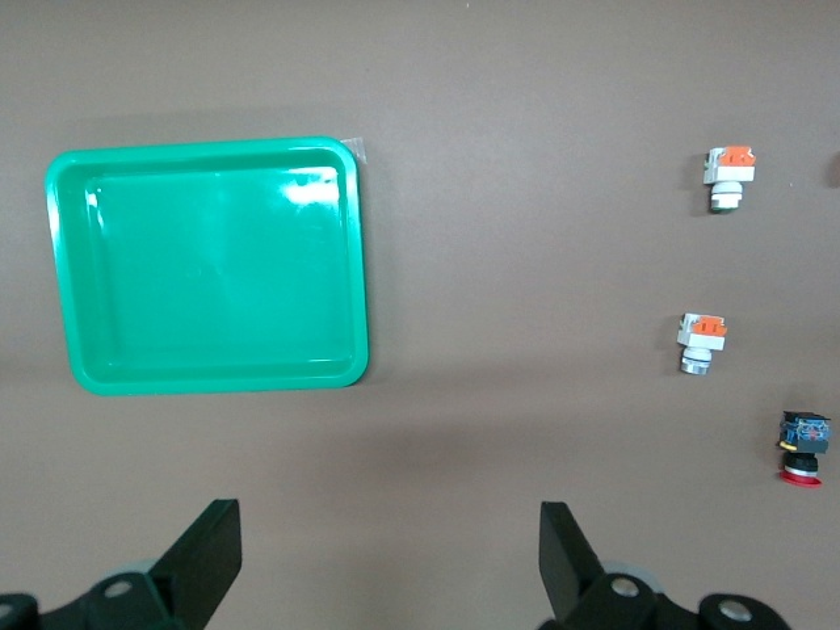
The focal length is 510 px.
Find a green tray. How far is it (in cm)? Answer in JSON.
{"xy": [210, 264], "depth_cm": 56.8}
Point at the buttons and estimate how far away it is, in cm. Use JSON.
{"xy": [700, 340], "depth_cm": 53.5}
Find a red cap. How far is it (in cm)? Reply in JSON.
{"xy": [803, 448], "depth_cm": 54.2}
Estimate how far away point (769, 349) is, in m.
0.559
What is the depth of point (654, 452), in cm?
57.8
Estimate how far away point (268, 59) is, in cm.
54.0
